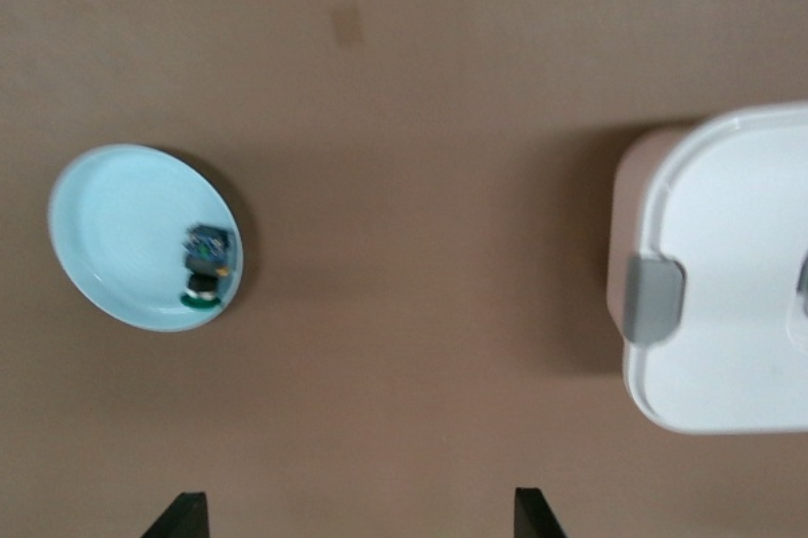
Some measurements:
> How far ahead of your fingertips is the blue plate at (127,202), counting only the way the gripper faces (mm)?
345 mm
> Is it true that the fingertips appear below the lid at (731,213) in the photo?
yes
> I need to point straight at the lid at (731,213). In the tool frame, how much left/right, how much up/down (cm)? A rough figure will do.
right by 22 cm, up by 10 cm
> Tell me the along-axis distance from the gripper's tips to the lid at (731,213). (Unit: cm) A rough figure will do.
17 cm
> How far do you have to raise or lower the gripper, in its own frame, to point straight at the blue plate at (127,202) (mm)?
up by 129 mm
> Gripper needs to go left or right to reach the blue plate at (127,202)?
left
